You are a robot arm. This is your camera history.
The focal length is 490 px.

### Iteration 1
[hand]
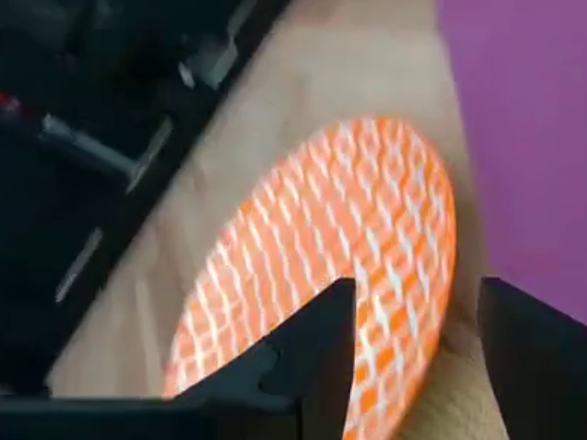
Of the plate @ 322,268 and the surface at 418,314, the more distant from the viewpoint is the plate @ 322,268.
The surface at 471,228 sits 19.7 centimeters from the camera.
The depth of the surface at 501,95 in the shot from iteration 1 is 21.5 centimeters.

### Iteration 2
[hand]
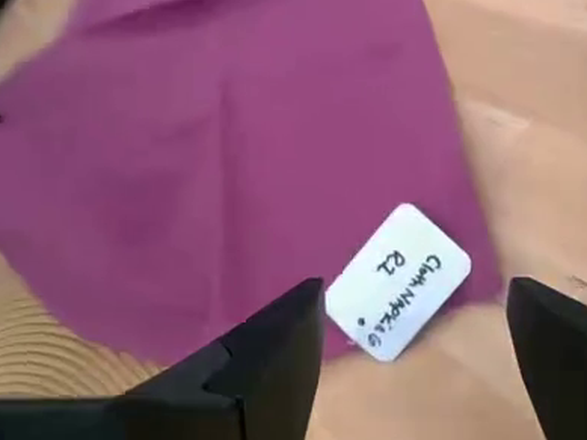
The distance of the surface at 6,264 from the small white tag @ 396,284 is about 26.8 centimeters.
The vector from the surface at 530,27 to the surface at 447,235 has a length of 9.4 centimeters.
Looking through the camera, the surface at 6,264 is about 32.9 centimeters away.
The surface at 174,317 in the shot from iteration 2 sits 23.0 centimeters from the camera.

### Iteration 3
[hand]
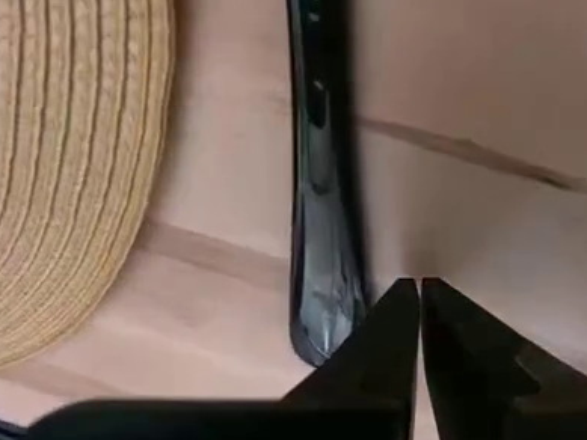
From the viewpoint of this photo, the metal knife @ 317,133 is 8.9 centimeters away.
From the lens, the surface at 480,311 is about 8.1 centimeters away.
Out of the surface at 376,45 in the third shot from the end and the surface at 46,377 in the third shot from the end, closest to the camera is the surface at 376,45 in the third shot from the end.
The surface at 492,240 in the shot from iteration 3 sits 9.0 centimeters from the camera.
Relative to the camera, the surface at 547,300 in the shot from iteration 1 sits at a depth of 15.5 centimeters.
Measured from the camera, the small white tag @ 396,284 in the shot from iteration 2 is 16.1 centimeters away.
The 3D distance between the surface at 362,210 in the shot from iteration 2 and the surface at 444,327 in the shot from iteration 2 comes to 5.5 centimeters.
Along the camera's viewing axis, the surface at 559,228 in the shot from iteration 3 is 8.3 centimeters out.
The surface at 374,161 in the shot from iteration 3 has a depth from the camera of 8.9 centimeters.
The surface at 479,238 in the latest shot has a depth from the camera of 9.0 centimeters.
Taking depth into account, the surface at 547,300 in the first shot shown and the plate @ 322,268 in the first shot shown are 12.8 centimeters apart.
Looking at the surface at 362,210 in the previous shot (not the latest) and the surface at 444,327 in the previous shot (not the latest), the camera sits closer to the surface at 444,327 in the previous shot (not the latest).
